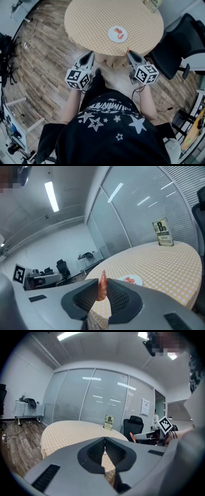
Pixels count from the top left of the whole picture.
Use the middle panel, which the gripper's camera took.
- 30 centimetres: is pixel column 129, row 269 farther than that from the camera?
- Yes
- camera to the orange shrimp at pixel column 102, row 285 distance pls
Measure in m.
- 0.100 metres
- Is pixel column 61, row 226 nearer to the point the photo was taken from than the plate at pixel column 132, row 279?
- No
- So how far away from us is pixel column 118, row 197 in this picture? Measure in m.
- 0.945 metres
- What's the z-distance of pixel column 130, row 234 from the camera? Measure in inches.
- 43.9 inches
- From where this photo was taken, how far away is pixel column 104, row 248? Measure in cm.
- 230.2 centimetres
